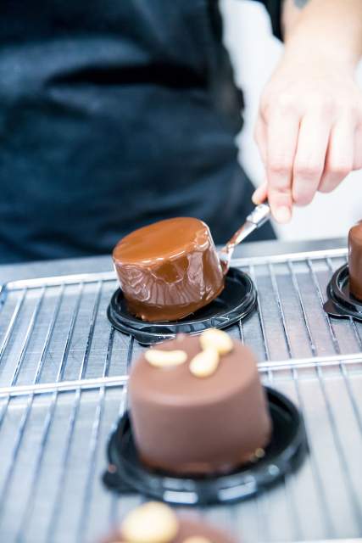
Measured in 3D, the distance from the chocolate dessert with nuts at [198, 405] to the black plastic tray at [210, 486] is 4 centimeters.
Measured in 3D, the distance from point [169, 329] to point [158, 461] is 13 centimeters.
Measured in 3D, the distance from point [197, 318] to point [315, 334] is 7 centimeters.
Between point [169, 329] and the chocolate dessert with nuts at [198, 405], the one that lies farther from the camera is point [169, 329].
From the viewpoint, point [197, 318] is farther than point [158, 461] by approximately 12 centimeters.
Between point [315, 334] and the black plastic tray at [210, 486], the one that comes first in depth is the black plastic tray at [210, 486].
